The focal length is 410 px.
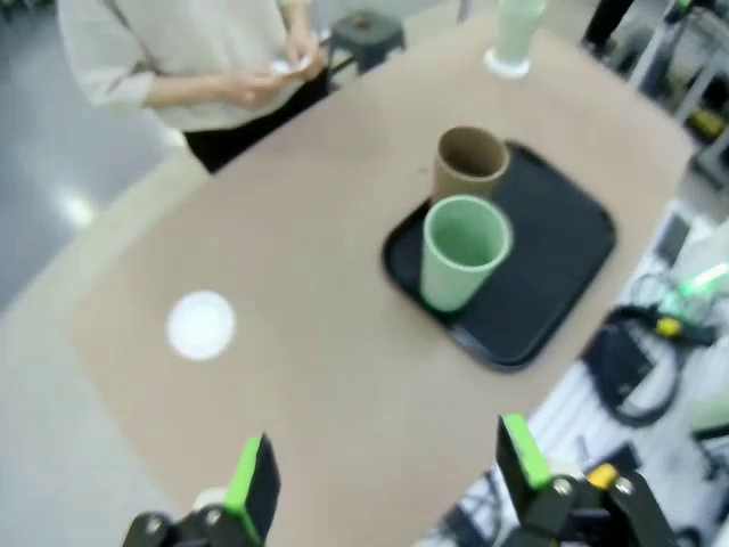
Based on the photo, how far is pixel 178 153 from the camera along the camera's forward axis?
5.823ft

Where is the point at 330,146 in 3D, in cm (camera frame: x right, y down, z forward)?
(-5.6, -22.1, 66.1)

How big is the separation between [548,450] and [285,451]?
0.42m

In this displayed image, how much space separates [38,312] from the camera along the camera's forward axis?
1.45 m

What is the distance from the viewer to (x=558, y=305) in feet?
1.79

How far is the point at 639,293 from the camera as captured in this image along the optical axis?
27.72 inches

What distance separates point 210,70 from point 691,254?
1013 mm

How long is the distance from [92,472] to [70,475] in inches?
5.08

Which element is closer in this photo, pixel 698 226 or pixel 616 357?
pixel 616 357

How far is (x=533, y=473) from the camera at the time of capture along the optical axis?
9.7cm

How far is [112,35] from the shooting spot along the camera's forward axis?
0.45m

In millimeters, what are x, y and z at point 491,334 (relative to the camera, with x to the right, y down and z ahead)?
(169, 72, 532)

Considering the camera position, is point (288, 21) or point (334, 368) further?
point (288, 21)

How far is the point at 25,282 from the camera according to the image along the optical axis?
153.1 cm

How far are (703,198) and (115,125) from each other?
3.20 meters

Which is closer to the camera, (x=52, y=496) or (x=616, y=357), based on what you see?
(x=616, y=357)

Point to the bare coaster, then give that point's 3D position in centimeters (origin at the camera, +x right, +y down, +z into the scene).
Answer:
(201, 326), at (-22.9, 6.5, 54.9)

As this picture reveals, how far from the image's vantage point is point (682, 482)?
54.5cm
